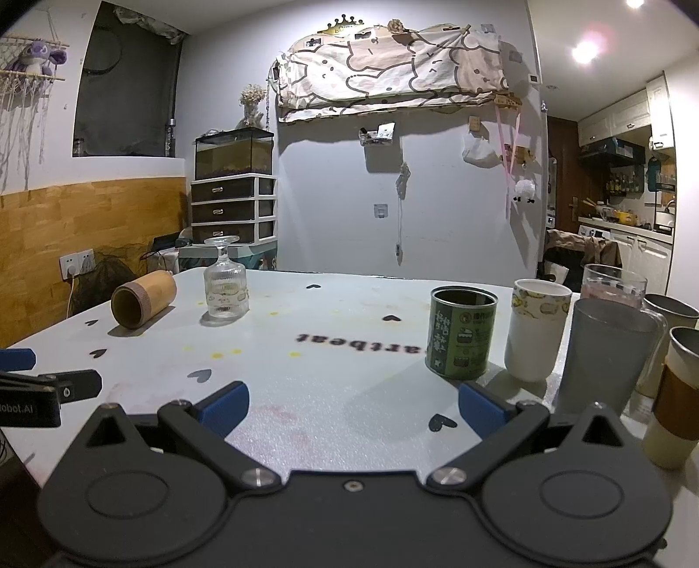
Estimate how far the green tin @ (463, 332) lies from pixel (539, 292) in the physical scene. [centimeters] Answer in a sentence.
From pixel (539, 292) to the green tin @ (463, 332) it is 8.4 cm.

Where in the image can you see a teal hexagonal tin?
I can't answer that: there isn't a teal hexagonal tin in the photo.

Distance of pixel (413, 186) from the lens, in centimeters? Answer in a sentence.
The distance from the camera to pixel (413, 186) comes out to 118.6 cm.

